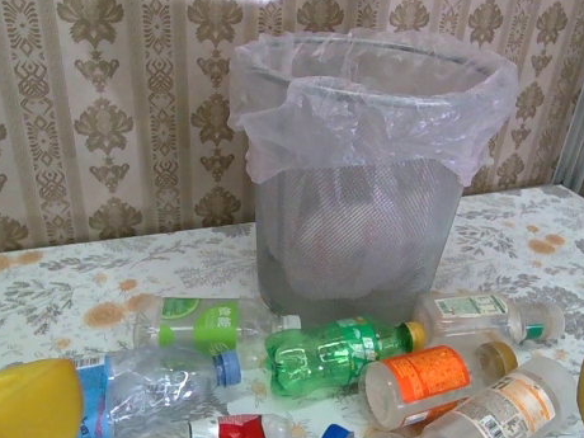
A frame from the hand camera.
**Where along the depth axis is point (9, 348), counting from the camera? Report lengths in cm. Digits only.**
51.3

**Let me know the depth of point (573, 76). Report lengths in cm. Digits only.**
86.6

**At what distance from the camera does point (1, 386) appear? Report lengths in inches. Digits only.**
3.3

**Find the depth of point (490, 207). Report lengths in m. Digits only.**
0.837

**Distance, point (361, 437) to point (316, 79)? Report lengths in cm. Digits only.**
31.3

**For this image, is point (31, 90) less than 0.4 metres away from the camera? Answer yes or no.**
no

